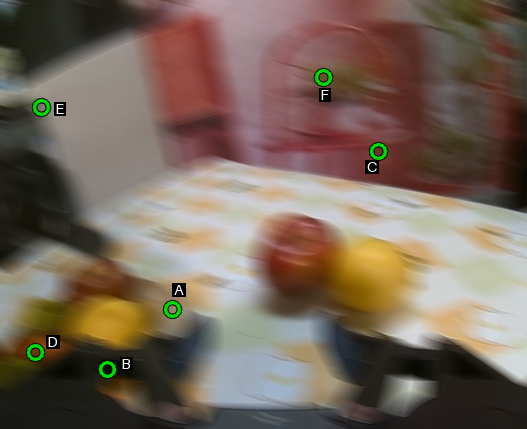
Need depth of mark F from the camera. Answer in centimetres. 83.6 cm.
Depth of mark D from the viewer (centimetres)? 17.8 cm.
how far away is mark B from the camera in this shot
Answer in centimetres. 8.0 cm.
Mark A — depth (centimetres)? 23.7 cm.
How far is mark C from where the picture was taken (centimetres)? 92.9 cm.
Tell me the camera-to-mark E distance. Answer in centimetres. 107.8 cm.
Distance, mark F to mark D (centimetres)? 89.4 cm.
